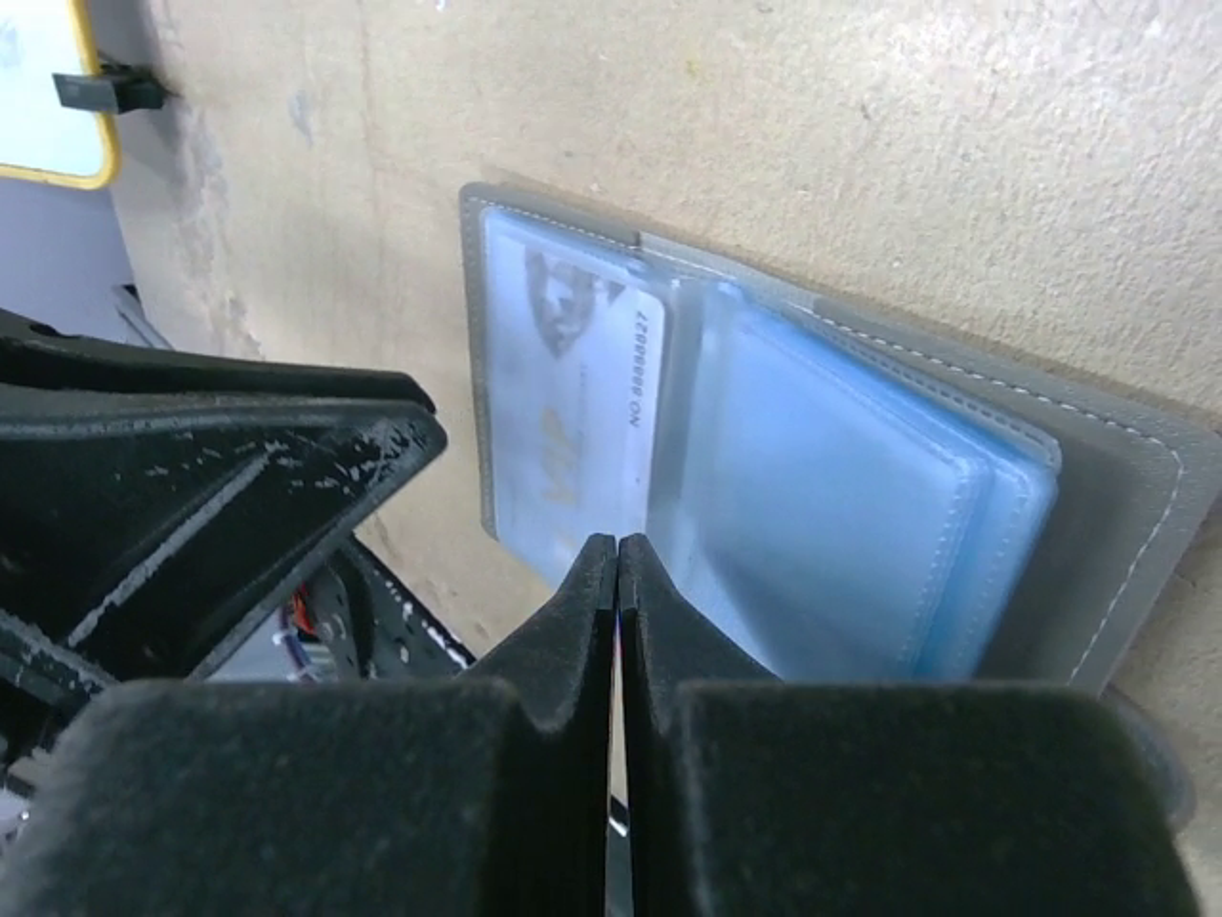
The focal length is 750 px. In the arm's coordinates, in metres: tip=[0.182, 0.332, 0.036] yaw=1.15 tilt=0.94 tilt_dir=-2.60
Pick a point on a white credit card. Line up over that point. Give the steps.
White credit card: at (575, 329)
Spot straight below the gripper: (670, 525)
Error right in the image ~ -0.026 m
Error up in the image ~ 0.038 m
Image right, in the arm's axes = (cos(yaw), sin(yaw)) = (cos(1.15), sin(1.15)) = (0.408, 0.913)
Image up, in the arm's axes = (-sin(yaw), cos(yaw)) = (-0.913, 0.408)
Move = error right * image right + error up * image up = -0.026 * (0.408, 0.913) + 0.038 * (-0.913, 0.408) = (-0.045, -0.008) m
New position = tip + move = (0.182, 0.332) + (-0.045, -0.008) = (0.137, 0.324) m
Length of the move = sqrt((-0.045)**2 + (-0.008)**2) = 0.046 m
Lined up to begin with (within 0.02 m)? 0.046 >= 0.02, so no
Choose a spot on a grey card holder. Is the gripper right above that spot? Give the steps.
Grey card holder: at (1135, 472)
Spot straight below the gripper: (670, 525)
Error right in the image ~ 0.076 m
Error up in the image ~ 0.034 m
Image right, in the arm's axes = (cos(yaw), sin(yaw)) = (cos(1.15), sin(1.15)) = (0.408, 0.913)
Image up, in the arm's axes = (-sin(yaw), cos(yaw)) = (-0.913, 0.408)
Move = error right * image right + error up * image up = 0.076 * (0.408, 0.913) + 0.034 * (-0.913, 0.408) = (0.000, 0.083) m
New position = tip + move = (0.182, 0.332) + (0.000, 0.083) = (0.182, 0.415) m
Length of the move = sqrt(0.000**2 + 0.083**2) = 0.083 m
Lined up (within 0.02 m)? 0.083 >= 0.02, so no
